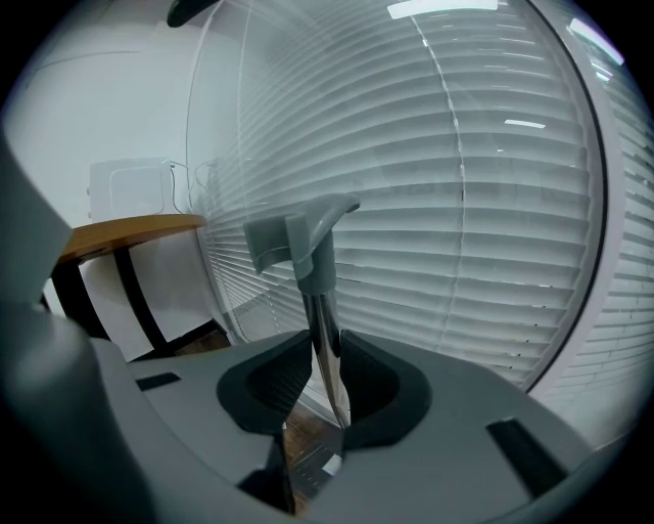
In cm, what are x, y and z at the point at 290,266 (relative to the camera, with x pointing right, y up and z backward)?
(-7.0, -1.3, -28.4)

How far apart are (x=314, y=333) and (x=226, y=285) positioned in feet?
2.023

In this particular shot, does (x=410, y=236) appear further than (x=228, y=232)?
No

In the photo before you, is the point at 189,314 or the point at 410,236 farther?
the point at 189,314

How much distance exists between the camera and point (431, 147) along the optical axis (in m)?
0.112

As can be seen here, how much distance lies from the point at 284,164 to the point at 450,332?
12.90 inches

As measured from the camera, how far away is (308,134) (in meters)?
0.180

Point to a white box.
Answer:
[127,188]

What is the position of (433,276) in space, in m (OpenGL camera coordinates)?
(0.112, -0.018, -0.145)

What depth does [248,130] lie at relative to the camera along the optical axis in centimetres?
24.7

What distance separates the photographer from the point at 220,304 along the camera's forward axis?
2.351ft

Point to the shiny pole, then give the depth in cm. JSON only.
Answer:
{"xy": [325, 348], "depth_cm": 9.9}

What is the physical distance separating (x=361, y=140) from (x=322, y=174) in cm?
6.4

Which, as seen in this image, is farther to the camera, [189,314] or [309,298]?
[189,314]

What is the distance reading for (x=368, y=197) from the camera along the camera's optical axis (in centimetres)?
16.3

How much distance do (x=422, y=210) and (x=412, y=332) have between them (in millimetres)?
147

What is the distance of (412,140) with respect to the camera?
0.392ft

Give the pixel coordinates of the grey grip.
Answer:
[301,241]

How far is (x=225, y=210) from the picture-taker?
0.386 m

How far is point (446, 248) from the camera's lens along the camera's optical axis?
0.132 metres
